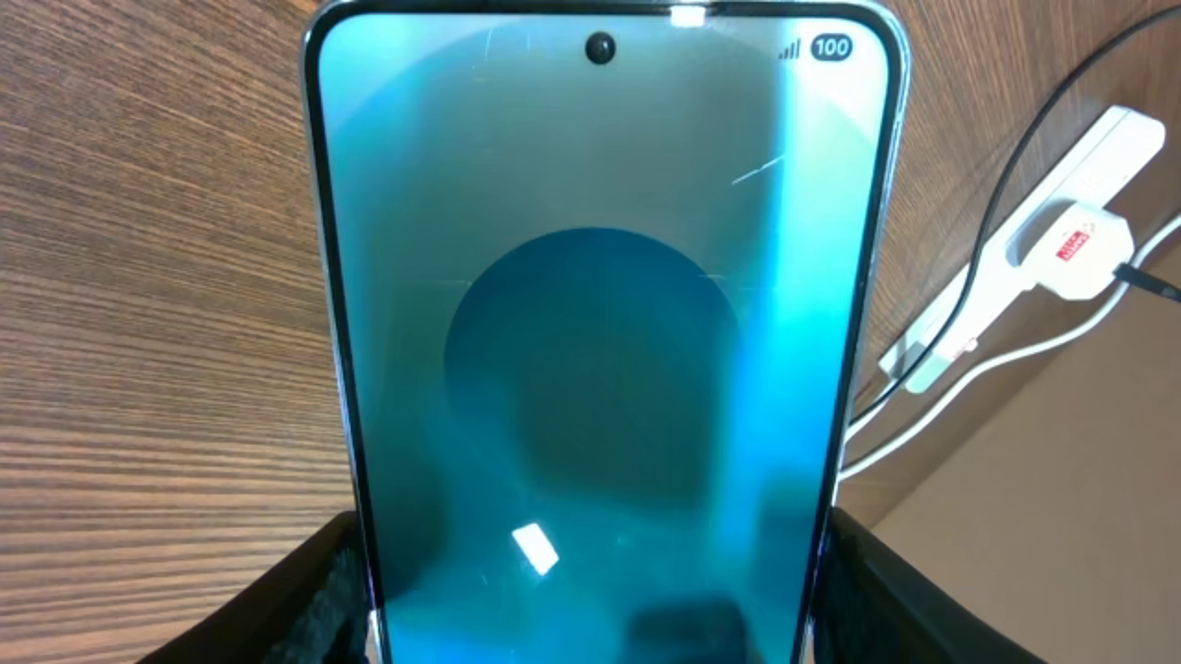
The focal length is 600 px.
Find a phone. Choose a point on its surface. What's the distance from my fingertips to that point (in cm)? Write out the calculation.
Where the fingertips would meet: at (586, 544), depth ≈ 9.5 cm
Phone: at (604, 165), depth ≈ 7.4 cm
Ahead = object depth − fingertip depth = 7.4 − 9.5 = -2.1 cm
Right of the fingertips ≈ 0.2 cm
Down from the fingertips ≈ -5.4 cm
Total distance = √(ahead² + right² + down²) = √((-2.1)² + 0.2² + (-5.4)²) = 5.8 cm
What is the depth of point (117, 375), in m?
0.15
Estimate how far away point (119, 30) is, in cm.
11.3
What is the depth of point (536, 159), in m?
0.07
